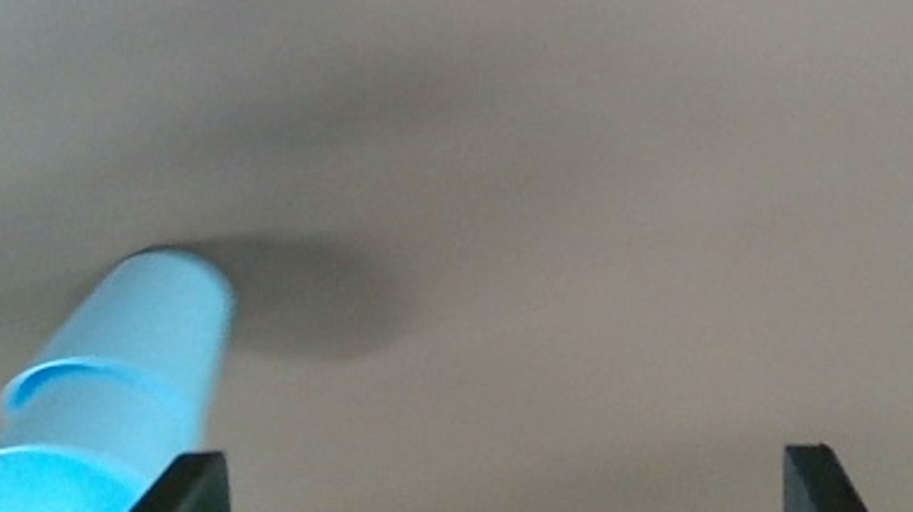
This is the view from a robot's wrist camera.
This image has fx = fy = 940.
How should I move, left or right, to get my gripper in line with the blue cup? -> left
How far does the camera sit from the blue cup, in cm? Number only. -> 34.1
